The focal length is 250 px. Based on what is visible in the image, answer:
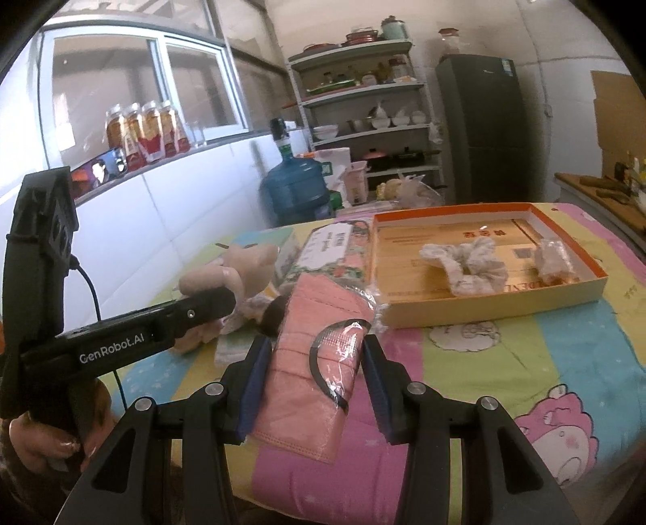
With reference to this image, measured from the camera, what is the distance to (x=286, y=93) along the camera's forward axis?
176.2 cm

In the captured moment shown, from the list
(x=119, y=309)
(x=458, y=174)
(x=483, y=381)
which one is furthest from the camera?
(x=458, y=174)

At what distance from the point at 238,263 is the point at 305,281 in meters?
0.064

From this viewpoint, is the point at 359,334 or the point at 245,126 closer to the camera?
the point at 359,334

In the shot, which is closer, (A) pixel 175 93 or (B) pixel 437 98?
(A) pixel 175 93

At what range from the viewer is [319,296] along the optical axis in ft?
0.409

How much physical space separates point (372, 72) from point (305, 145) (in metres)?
0.914

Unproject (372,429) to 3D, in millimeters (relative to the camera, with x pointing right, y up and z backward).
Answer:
(40, -111, -154)

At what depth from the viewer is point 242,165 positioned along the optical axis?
0.875m

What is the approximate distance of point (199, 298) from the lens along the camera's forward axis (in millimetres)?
138

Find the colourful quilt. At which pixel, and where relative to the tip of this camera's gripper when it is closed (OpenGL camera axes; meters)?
(525, 355), offset (0.177, -0.031, -0.021)

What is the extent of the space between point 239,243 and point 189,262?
153mm

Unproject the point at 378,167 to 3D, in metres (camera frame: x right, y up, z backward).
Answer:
(0.499, 0.894, -1.857)

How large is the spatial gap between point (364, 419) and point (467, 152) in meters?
1.885

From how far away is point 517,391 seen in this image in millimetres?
131

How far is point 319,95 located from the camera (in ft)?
4.951

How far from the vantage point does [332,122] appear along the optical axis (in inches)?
73.40

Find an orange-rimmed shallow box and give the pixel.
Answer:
[582,246]

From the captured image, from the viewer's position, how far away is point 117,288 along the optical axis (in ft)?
1.242
